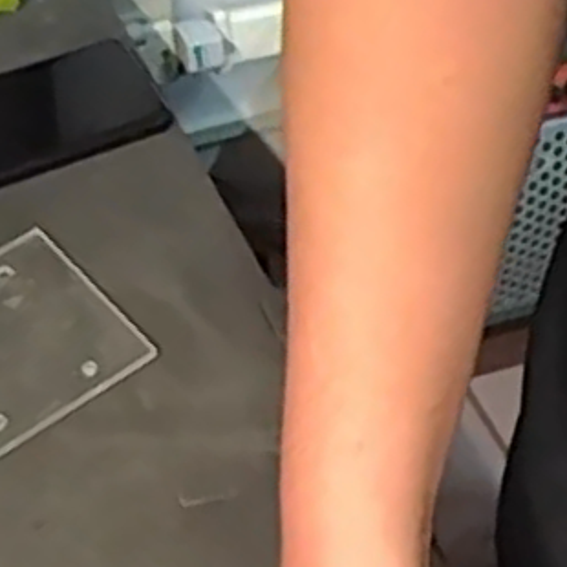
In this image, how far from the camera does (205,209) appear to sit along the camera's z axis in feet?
2.05

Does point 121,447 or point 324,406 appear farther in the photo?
point 121,447

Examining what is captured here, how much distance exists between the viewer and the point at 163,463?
52.3 centimetres

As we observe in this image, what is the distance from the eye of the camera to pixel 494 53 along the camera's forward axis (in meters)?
0.38

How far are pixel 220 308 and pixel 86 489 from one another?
0.12m

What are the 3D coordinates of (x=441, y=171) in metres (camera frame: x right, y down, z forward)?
(0.051, -0.036, 0.381)

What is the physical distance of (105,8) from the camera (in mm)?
720

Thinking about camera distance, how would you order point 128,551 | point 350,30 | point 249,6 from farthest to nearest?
point 249,6 > point 128,551 > point 350,30

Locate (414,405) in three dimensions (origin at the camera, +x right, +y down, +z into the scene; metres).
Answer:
(0.043, 0.040, 0.384)

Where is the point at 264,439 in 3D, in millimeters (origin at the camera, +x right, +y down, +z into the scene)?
(-9, 72, 537)

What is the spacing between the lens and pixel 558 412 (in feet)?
1.89

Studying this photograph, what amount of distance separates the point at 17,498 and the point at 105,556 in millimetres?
48

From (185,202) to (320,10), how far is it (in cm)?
26.1

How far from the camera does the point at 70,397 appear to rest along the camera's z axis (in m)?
0.54

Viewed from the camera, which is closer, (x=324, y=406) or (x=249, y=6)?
(x=324, y=406)

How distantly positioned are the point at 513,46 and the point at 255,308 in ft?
0.80

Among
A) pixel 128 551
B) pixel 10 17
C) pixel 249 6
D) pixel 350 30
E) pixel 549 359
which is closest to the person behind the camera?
pixel 350 30

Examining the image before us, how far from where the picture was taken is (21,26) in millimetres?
717

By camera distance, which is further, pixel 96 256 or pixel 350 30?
pixel 96 256

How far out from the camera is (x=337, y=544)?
1.222 feet

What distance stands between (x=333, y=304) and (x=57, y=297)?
0.23 meters

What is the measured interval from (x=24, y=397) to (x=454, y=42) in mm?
273

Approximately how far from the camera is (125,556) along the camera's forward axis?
1.620 ft
